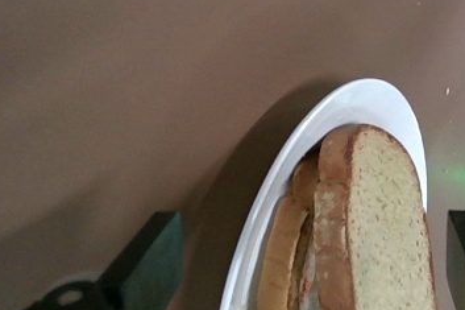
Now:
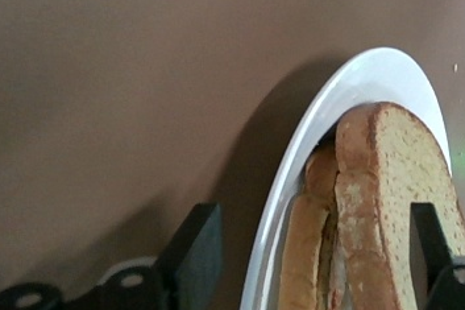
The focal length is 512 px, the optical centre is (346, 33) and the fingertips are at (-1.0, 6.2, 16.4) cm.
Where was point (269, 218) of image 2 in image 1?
[255, 213]
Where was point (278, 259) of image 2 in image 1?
[263, 247]
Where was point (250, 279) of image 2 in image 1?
[236, 258]
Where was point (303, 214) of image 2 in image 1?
[287, 212]
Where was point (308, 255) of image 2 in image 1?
[287, 246]
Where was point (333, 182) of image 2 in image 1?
[314, 188]
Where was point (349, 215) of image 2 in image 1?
[323, 217]
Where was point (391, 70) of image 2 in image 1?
[376, 97]
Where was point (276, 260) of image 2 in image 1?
[261, 248]
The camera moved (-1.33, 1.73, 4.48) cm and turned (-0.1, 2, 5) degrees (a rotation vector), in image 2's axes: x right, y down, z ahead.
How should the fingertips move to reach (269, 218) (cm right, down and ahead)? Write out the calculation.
Same point in image 1: (255, 213)
Lens distortion: small
Without the rotation = (255, 213) rotated by (0.1, -2, -5) degrees = (253, 221)
Shift in x = 253 − 269 = -16 px
Pixels from centre = 253 − 346 = -93 px
Depth = (focal length × move right − pixels from centre × move ahead) / shift = (512 × (-1.33) − (-93) × 4.48) / (-16) = (-680.96 − (-416.64)) / (-16) = -264.32 / (-16) = 16.5 cm
Right of the camera = (x − centre x) × depth / focal length = (269 − 346) × 16.5 / 512 = -2.5 cm
Down from the camera = (y − centre y) × depth / focal length = (218 − 33) × 16.5 / 512 = 6.0 cm
Offset = (right, down, depth) − fingertips = (-2.5, 6.0, 16.5) − (-1.0, 6.2, 16.4) = (-1.5, -0.2, 0.1) cm
Is that point where the fingertips would close? yes
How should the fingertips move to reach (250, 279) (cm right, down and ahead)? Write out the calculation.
Same point in image 1: (236, 258)
Lens distortion: small
Without the rotation = (236, 258) rotated by (0.1, -2, -5) degrees = (237, 268)
Shift in x = 237 − 250 = -13 px
Pixels from centre = 237 − 346 = -109 px
Depth = (focal length × move right − pixels from centre × move ahead) / shift = (512 × (-1.33) − (-109) × 4.48) / (-13) = (-680.96 − (-488.32)) / (-13) = -192.64 / (-13) = 14.8 cm
Right of the camera = (x − centre x) × depth / focal length = (250 − 346) × 14.8 / 512 = -2.8 cm
Down from the camera = (y − centre y) × depth / focal length = (279 − 33) × 14.8 / 512 = 7.1 cm
Offset = (right, down, depth) − fingertips = (-2.8, 7.1, 14.8) − (-1.0, 6.2, 16.4) = (-1.8, 0.9, -1.6) cm
Is that point where the fingertips would close? yes
